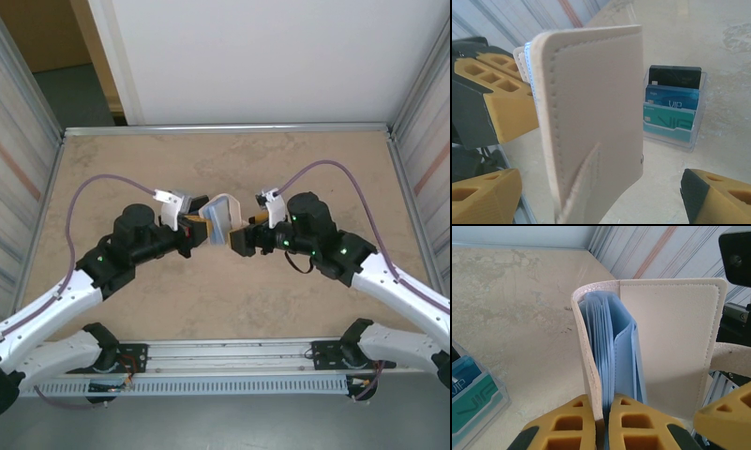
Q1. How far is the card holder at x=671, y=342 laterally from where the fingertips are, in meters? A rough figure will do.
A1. Right: 0.05 m.

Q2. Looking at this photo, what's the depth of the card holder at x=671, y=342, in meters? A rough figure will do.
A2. About 0.12 m.

